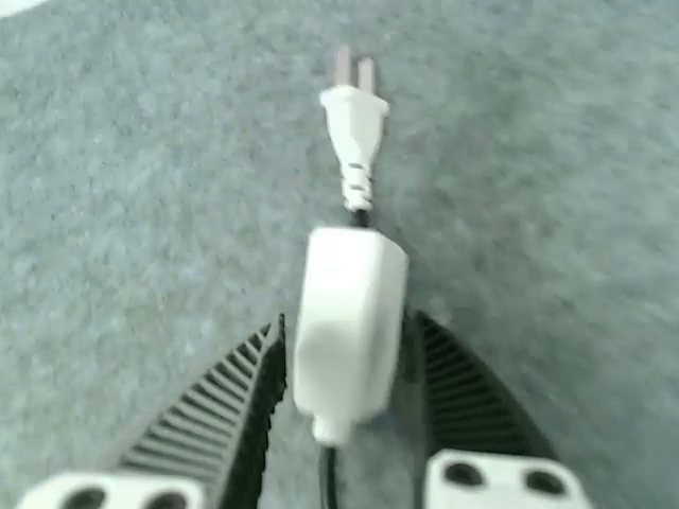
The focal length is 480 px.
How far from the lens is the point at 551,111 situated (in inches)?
6.43

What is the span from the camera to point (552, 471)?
0.238 ft

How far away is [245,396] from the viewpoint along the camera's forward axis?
92mm

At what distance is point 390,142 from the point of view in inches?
6.81

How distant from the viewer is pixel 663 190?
0.148 metres

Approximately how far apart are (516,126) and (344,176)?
6.0 centimetres

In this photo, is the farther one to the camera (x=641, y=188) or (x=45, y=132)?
(x=45, y=132)

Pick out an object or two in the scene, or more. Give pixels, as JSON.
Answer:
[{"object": "block", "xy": [351, 318]}]

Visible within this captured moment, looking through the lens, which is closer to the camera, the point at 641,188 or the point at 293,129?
the point at 641,188

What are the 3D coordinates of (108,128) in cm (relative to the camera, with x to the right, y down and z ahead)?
(-9.0, -4.9, 19.7)

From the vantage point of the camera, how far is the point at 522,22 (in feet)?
0.580

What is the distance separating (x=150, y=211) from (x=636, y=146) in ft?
0.553

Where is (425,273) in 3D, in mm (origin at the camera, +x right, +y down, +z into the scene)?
(31, 7, 156)

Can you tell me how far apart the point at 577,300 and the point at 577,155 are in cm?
4.8

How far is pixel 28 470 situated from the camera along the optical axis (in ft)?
0.527

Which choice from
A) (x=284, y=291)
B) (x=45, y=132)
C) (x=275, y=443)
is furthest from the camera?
(x=45, y=132)

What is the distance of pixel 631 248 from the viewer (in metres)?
0.146

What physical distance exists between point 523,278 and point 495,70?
7.6 cm
